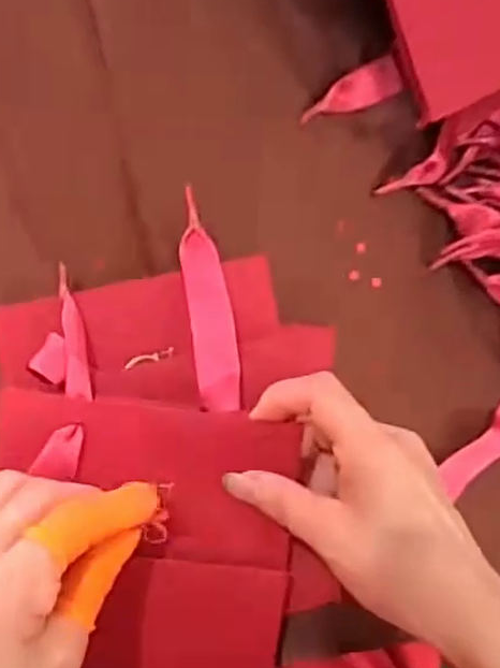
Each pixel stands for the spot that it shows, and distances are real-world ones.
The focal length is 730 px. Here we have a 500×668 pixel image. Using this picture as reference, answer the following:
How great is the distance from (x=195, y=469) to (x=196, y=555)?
4.0 centimetres

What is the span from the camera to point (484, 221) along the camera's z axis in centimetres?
40.2

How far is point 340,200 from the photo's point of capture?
1.351ft

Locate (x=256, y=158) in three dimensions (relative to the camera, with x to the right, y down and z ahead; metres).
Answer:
(0.002, -0.096, 0.411)

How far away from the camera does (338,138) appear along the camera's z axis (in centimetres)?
41.0

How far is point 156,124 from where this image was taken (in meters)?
0.403

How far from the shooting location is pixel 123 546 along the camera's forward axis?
0.277 meters

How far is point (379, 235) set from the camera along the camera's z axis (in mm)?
410

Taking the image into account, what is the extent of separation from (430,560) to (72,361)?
17.5 centimetres

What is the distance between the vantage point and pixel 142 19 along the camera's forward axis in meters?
0.398

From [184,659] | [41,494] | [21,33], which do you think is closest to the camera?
[41,494]

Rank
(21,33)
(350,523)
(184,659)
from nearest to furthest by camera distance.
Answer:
(350,523)
(184,659)
(21,33)

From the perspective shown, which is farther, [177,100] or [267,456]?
[177,100]

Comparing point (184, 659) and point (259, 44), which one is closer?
point (184, 659)

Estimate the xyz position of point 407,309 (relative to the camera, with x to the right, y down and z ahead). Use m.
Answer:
(0.084, -0.012, 0.407)

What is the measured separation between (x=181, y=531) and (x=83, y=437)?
0.063m

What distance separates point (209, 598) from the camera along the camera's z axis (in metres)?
0.330

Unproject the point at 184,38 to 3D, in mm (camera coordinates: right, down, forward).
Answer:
(-37, -159, 404)

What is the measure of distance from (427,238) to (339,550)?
19.5cm

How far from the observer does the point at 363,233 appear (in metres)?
0.410

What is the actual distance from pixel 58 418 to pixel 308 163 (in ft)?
0.649

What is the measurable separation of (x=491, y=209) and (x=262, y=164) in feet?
0.407

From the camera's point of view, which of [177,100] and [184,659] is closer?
[184,659]
